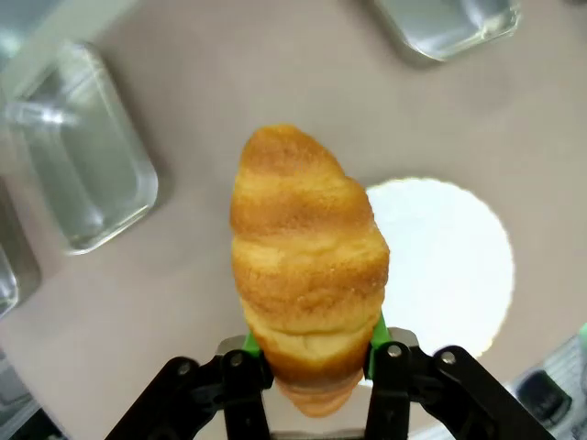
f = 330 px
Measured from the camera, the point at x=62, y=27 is 279 mm away.
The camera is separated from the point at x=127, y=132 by 298 mm.
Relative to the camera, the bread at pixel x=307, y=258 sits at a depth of 102 mm.
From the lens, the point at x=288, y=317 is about 104 mm away.
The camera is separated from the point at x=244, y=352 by 106 mm.
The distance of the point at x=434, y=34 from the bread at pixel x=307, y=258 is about 288 mm.
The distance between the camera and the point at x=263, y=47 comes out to 280 mm.
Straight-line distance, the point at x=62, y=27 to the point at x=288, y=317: 422 mm.
